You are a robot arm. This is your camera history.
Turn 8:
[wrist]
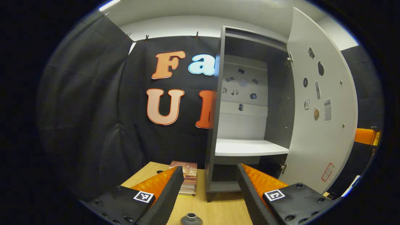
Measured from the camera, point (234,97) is 28.1 inches away.
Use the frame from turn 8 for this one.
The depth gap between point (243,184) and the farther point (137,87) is 33.2 inches.
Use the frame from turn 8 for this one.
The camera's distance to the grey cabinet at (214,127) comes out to 16.1 inches.
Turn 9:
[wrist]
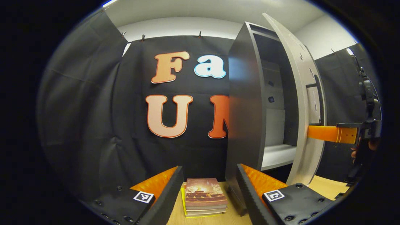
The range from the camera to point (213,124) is 30.1 inches.
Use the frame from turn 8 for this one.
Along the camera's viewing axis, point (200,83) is 36.2 inches out.
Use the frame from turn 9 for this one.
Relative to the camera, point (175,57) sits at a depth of 33.5 inches.
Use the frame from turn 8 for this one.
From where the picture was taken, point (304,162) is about 10.5 inches away.
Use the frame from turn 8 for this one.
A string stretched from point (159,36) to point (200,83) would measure 32.3 inches.
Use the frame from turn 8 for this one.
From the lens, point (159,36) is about 38.0 inches away.
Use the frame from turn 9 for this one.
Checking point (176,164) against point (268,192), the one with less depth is point (268,192).
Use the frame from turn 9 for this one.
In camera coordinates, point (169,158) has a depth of 29.3 inches.
